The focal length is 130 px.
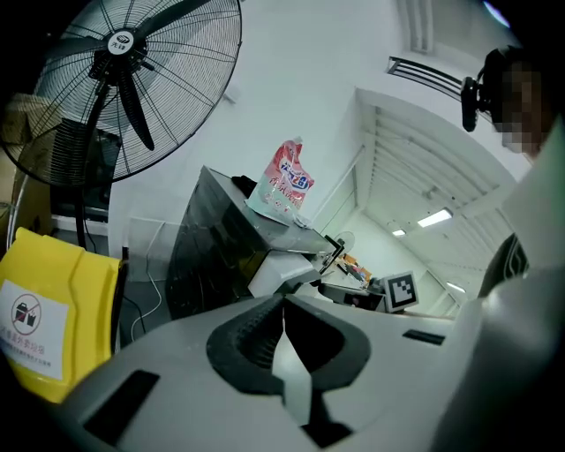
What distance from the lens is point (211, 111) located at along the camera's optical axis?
38.0cm

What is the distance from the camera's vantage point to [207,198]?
1.313ft

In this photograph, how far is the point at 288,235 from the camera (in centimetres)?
35.9

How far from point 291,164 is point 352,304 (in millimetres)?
421

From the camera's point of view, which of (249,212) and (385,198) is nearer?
(249,212)

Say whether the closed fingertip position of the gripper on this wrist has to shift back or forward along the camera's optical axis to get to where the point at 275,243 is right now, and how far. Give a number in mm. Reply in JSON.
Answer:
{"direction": "forward", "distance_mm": 149}

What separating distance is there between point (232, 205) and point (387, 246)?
19.560 ft

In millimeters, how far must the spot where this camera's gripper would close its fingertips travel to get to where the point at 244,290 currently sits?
178

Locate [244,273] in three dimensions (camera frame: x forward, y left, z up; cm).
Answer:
(25.0, 7.2, -9.0)

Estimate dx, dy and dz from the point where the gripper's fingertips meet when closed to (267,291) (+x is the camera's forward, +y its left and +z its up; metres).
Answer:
(0.116, 0.034, -0.063)

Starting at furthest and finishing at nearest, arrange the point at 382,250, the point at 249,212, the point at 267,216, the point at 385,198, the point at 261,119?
the point at 382,250, the point at 385,198, the point at 261,119, the point at 267,216, the point at 249,212

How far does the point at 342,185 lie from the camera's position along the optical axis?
2.74m

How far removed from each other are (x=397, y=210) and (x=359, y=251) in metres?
2.23

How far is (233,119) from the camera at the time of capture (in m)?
0.62

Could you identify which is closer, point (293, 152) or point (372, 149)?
point (293, 152)

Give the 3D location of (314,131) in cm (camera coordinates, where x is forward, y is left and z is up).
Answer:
(108.0, -31.4, 91.3)

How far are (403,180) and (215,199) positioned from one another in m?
3.33

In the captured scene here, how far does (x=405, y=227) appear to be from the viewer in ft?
11.49

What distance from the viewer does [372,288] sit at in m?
0.24

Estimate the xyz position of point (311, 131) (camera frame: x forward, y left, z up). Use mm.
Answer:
(1060, -274, 882)

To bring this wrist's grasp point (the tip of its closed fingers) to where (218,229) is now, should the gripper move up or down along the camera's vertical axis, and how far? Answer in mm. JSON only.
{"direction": "up", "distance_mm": 47}

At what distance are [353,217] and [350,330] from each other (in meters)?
5.93

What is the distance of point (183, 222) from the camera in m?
0.53

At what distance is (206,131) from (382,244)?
600.4 cm

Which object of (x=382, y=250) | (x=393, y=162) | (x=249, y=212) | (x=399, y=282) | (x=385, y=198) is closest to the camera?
(x=399, y=282)

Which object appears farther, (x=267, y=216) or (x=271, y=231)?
(x=267, y=216)

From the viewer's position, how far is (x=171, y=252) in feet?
2.10
